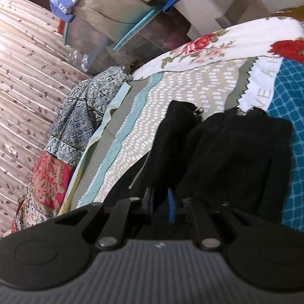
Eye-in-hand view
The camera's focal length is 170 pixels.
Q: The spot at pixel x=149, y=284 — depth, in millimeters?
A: ~38 mm
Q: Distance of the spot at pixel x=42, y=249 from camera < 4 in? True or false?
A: true
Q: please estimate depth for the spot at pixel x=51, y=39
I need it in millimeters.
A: ~904 mm
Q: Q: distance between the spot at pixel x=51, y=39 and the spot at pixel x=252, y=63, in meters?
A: ~1.321 m
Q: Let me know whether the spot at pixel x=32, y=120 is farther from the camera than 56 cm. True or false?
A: true
